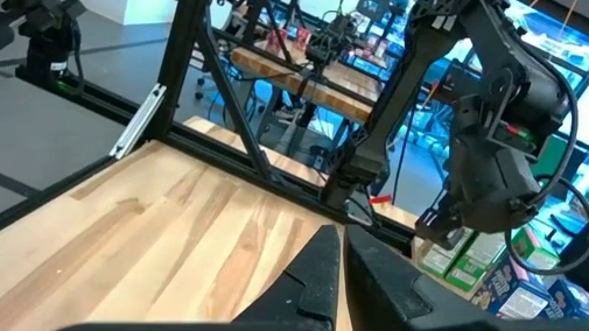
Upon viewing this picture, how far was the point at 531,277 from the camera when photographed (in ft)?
1.446

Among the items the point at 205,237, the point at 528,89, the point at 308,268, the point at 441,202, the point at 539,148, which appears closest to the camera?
the point at 308,268

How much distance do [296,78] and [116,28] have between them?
2.944 metres

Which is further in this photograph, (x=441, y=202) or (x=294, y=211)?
(x=294, y=211)

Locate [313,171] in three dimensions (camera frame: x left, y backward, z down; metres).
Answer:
(-0.042, -0.849, 0.015)

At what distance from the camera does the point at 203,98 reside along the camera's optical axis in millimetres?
3135

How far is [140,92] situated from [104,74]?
300 millimetres

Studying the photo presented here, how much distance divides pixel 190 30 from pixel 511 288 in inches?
23.77

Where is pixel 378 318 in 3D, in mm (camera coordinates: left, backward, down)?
(-16, -70, 29)

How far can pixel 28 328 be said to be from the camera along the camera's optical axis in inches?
13.63

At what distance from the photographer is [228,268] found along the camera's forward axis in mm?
509

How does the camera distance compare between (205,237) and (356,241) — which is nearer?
(356,241)

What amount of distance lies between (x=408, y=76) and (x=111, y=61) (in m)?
2.987

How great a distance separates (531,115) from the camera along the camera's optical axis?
1.205 feet

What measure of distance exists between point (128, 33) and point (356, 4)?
2.225 metres

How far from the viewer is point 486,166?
0.376m

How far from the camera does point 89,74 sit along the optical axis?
2.684m

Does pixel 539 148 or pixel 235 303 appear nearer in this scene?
pixel 539 148

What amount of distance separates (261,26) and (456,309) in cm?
196.9

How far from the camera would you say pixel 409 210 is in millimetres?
2853

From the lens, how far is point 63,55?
2.342ft

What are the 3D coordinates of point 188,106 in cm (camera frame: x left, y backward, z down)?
(78.7, -289.7, -43.6)

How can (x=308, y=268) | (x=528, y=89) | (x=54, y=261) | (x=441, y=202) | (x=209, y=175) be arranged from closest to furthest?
(x=308, y=268) → (x=528, y=89) → (x=54, y=261) → (x=441, y=202) → (x=209, y=175)
